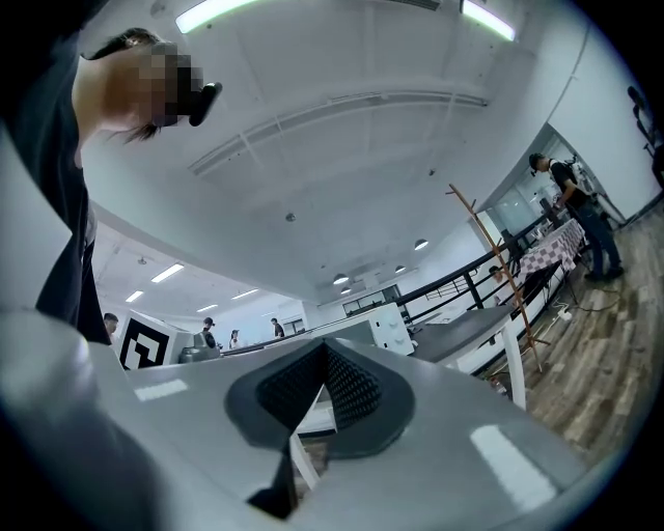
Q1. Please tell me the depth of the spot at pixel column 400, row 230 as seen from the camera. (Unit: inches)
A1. 215.5 in

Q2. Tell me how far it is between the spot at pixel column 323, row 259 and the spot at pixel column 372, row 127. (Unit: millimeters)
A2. 4108 mm

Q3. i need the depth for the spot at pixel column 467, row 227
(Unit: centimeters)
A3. 381.1 cm

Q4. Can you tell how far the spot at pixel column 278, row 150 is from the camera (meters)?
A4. 2.108 m

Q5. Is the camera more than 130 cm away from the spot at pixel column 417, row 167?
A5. Yes

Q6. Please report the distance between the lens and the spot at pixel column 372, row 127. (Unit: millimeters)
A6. 2139 mm

